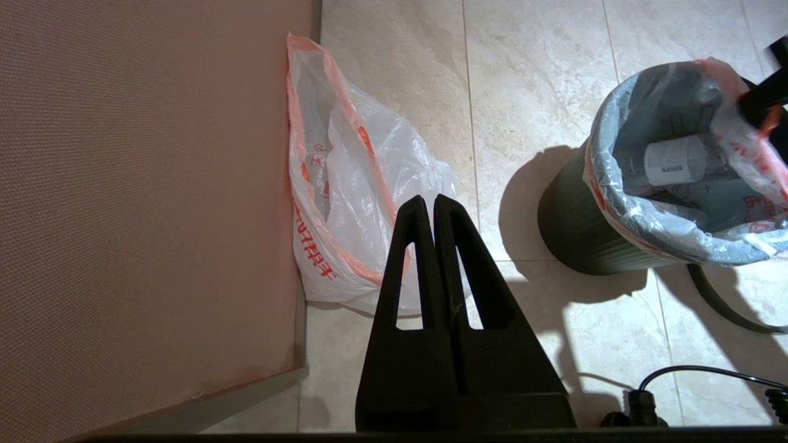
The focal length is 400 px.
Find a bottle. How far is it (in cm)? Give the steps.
Position in the image: (682, 160)
Endpoints: (675, 138), (680, 183)
Span in the image = sqrt((680 - 675)^2 + (183 - 138)^2) = 45 px
Real span: about 6.0 cm
Distance = focal length * real span / span in the image = 400 * 6.0 / 45 = 53.3 cm
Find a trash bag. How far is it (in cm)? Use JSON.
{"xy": [365, 165], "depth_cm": 57.5}
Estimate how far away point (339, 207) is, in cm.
56.0
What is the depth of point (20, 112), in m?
0.16
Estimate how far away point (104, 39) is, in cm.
20.1
